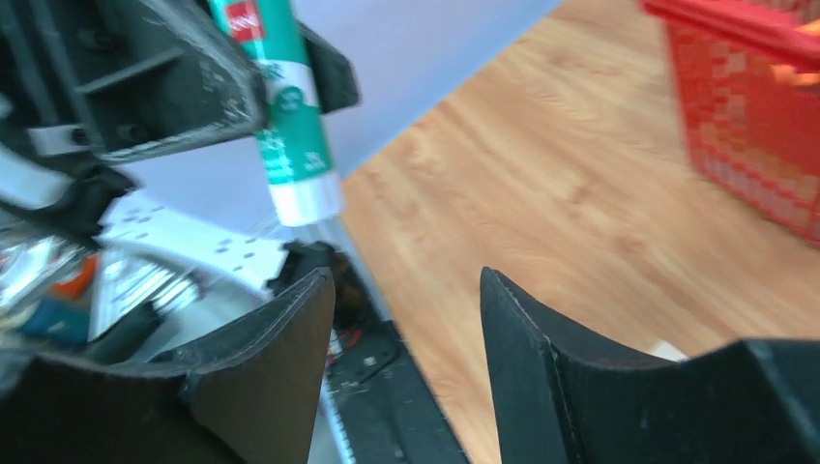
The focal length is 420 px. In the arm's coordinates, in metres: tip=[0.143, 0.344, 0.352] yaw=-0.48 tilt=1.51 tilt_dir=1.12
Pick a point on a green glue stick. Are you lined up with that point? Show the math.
Green glue stick: pixel (257, 21)
Spot straight below the gripper: (389, 279)
Offset right in the picture ≈ 0.011 m (measured in the arm's xy plane; from this camera angle, the point appears left of the landing spot)
Offset up in the picture ≈ 0.024 m
Picture right, in the arm's axes = (cos(yaw), sin(yaw)) = (cos(-0.48), sin(-0.48)) = (0.887, -0.462)
Picture up, in the arm's axes = (-sin(yaw), cos(yaw)) = (0.462, 0.887)
Move = offset right × picture right + offset up × picture up = 0.011 × (0.887, -0.462) + 0.024 × (0.462, 0.887) = (0.021, 0.016) m
New position = tip + move = (0.143, 0.344) + (0.021, 0.016) = (0.164, 0.360) m
Length of the move = √(0.021² + 0.016²) = 0.026 m
Lined up (within 0.02 m)? 0.026 ≥ 0.02, so no
